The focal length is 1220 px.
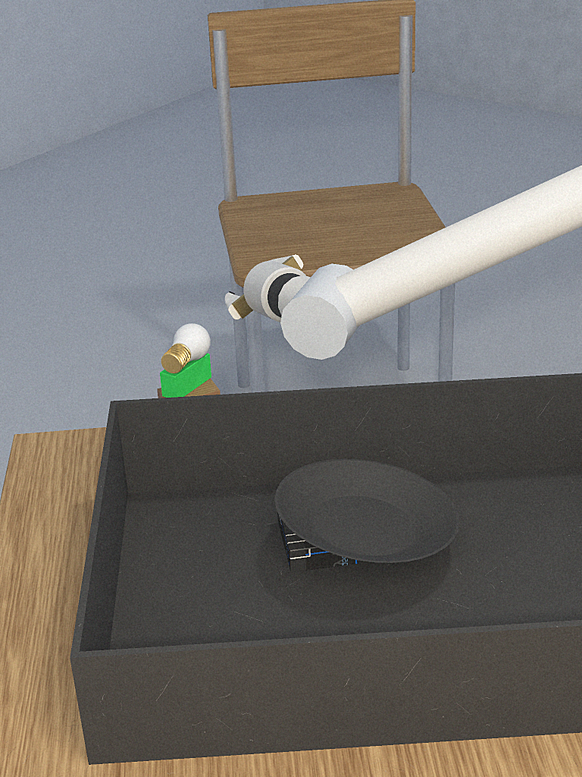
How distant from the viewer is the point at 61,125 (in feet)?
14.273

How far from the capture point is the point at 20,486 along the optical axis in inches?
54.92

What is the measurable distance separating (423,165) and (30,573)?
3037 mm

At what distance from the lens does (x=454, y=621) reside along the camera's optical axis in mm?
1162

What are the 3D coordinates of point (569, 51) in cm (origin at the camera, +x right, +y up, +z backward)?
(99.3, 120.1, -434.1)

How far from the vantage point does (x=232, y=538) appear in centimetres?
128.9

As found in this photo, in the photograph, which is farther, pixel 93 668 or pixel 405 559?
pixel 405 559

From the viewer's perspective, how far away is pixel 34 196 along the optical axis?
12.984ft

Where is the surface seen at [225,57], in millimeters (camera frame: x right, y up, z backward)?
(-132, 665, -2449)

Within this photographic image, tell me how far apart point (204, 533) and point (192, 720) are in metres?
0.313

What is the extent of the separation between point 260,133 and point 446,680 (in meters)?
3.603

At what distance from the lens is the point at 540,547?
1254 mm

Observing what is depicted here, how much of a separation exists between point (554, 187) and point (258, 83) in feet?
4.378

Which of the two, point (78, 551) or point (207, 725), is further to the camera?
point (78, 551)

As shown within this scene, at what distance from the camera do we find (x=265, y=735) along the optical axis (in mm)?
1023

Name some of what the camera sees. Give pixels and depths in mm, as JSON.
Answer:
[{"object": "plate", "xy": [367, 511], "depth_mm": 1270}, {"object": "block", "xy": [186, 378], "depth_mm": 1375}]

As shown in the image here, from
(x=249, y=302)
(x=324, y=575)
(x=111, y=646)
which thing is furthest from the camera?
(x=249, y=302)

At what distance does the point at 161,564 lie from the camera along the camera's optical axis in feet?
4.120
